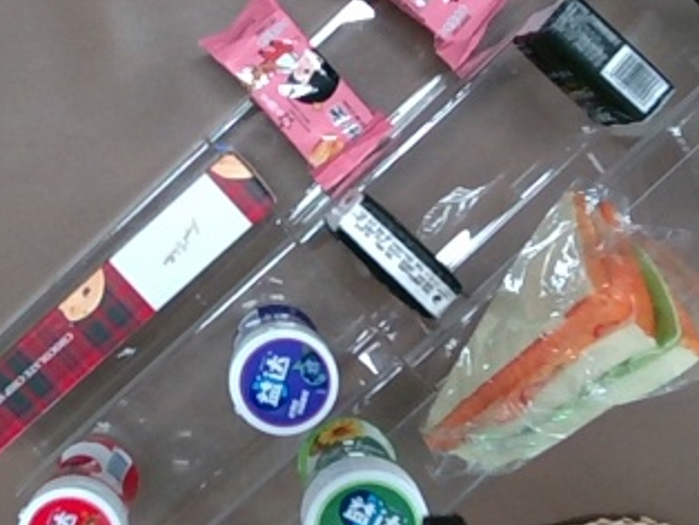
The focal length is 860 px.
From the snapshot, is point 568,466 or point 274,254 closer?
point 274,254

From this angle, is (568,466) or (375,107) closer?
(375,107)

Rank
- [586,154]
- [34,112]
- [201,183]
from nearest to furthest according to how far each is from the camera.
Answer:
[201,183] → [34,112] → [586,154]

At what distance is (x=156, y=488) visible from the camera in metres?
0.594

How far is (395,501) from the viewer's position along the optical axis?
1.241ft

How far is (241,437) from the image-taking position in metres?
0.596

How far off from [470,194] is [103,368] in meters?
0.278

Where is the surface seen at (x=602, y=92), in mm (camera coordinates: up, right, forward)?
(90, 130, 465)

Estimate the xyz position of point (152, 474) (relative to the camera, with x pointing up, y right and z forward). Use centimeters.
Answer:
(-14.9, -13.8, 59.2)

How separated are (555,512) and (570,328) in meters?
0.305

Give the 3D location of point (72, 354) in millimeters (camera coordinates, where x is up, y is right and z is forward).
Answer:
(-53, -157, 473)

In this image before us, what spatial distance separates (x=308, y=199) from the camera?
0.575m

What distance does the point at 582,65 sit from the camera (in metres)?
0.456

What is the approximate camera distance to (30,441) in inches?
22.88

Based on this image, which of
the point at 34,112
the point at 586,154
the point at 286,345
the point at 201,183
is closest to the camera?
the point at 286,345

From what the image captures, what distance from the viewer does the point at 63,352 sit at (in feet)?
1.550

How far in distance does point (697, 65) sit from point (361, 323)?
0.926 ft

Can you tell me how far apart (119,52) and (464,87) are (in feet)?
0.768

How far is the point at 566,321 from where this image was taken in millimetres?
375

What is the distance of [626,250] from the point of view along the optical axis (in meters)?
0.407

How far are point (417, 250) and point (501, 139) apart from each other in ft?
0.563

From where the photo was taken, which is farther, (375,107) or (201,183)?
(375,107)

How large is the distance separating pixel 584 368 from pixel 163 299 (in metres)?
0.225
